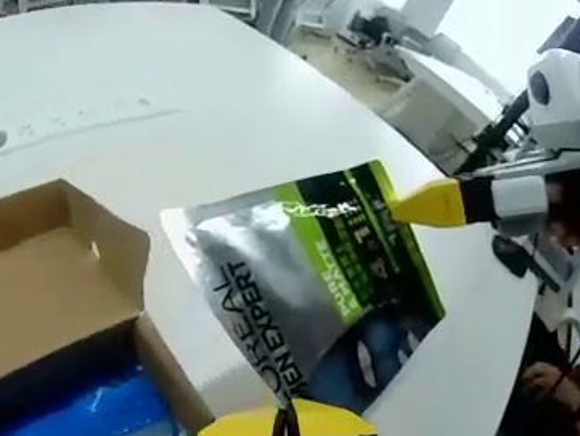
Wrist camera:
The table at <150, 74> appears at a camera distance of 0.48 meters.
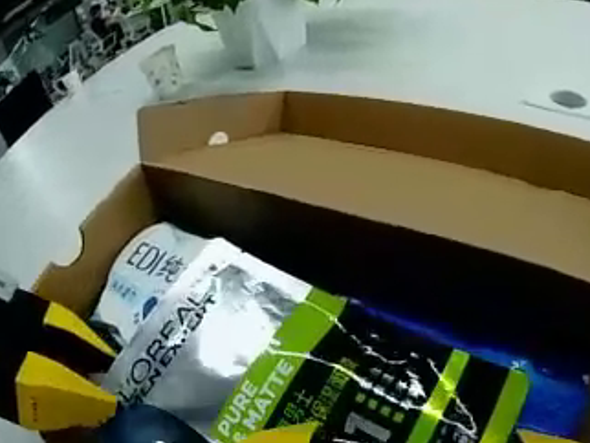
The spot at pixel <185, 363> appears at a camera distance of 0.15 meters.
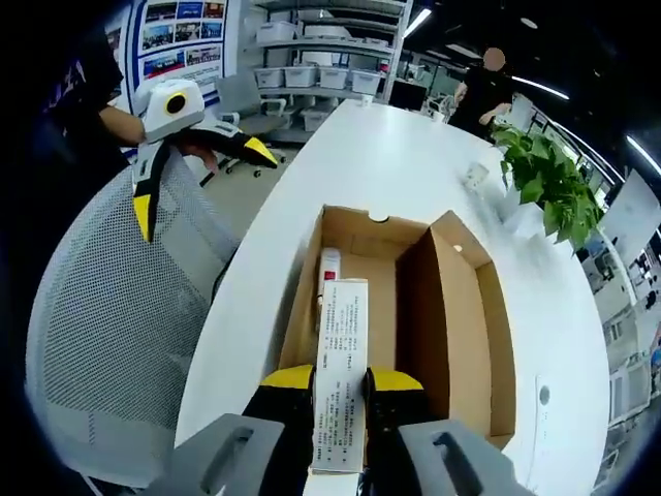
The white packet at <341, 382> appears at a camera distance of 0.10 meters.
